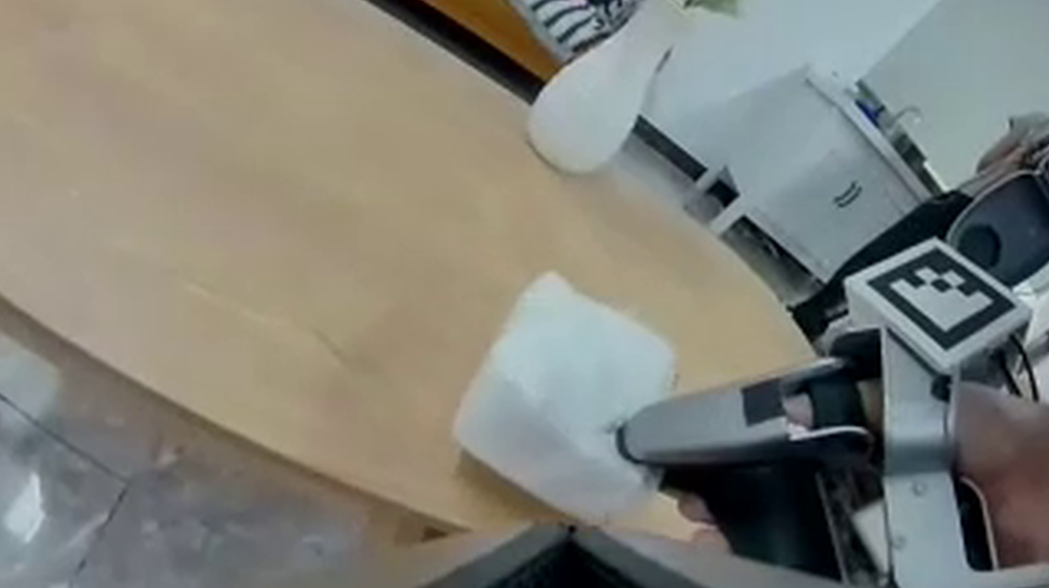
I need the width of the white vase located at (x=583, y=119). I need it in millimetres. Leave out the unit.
78

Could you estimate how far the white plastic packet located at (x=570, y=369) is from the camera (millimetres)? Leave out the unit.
235

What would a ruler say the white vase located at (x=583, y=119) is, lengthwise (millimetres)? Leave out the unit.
194

